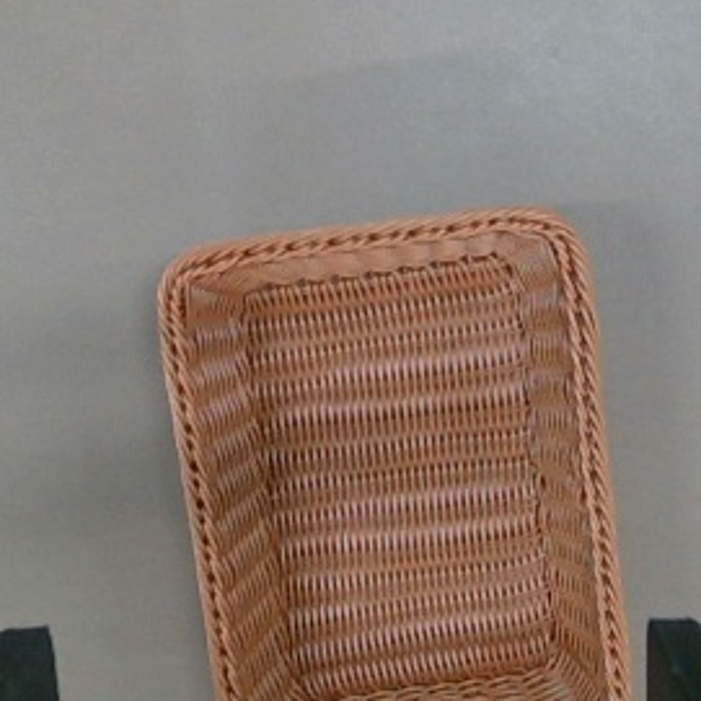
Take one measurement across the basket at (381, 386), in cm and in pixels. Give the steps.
Physical size ≈ 23.9 cm
Opposite edges: (194, 530), (608, 482)
Size in pixels = √((608 − 194)² + (530 − 482)²) = 417 px
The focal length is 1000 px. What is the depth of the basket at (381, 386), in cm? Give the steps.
Distance from the camera = focal length × physical size / size in pixels = 1000 × 23.9 / 417 = 57.3 cm
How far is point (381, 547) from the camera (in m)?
0.635
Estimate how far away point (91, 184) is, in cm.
62.0
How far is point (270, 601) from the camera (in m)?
0.629
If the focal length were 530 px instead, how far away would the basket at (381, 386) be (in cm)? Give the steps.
Distance from the camera = focal length × physical size / size in pixels = 530 × 23.9 / 417 = 30.4 cm
